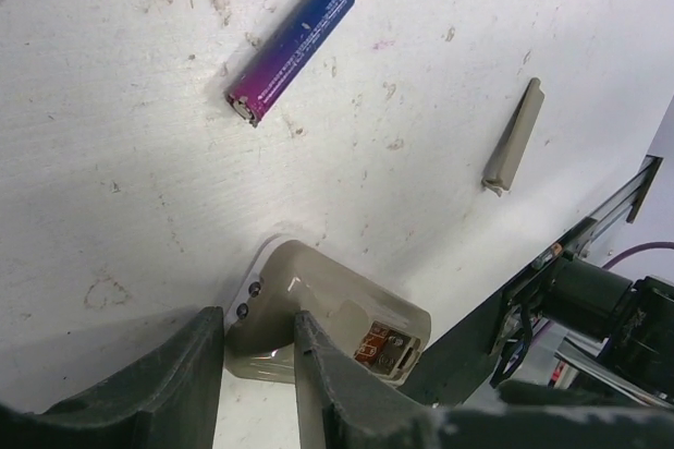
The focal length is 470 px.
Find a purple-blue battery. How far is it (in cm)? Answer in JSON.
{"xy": [261, 84], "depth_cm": 11.7}
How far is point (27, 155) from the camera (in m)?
0.095
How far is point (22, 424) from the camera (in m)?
0.040
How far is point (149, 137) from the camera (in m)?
0.111
